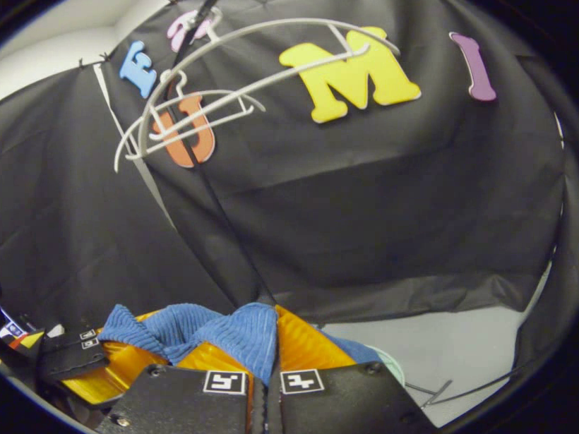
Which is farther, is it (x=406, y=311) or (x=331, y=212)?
(x=406, y=311)

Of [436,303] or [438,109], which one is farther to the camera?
[436,303]

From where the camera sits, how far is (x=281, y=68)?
56.5 cm

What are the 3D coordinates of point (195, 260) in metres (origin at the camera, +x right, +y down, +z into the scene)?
(-0.448, 0.240, 1.000)

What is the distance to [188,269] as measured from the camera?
999 mm

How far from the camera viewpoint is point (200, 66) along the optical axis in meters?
0.611

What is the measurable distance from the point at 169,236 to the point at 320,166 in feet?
2.456

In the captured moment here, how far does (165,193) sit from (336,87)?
0.902m

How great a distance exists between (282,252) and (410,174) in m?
0.601

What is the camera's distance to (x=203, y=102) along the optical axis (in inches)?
27.17

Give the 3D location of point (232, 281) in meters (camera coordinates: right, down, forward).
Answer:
(-0.296, 0.393, 1.132)

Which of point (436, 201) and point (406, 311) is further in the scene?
point (406, 311)

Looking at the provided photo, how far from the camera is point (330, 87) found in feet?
1.836

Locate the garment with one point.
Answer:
(177, 324)

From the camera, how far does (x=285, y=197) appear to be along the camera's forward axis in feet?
2.616

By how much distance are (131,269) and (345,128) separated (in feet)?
3.899

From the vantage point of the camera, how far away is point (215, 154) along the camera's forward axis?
78.8 centimetres

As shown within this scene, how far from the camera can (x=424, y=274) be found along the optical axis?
2.912 ft
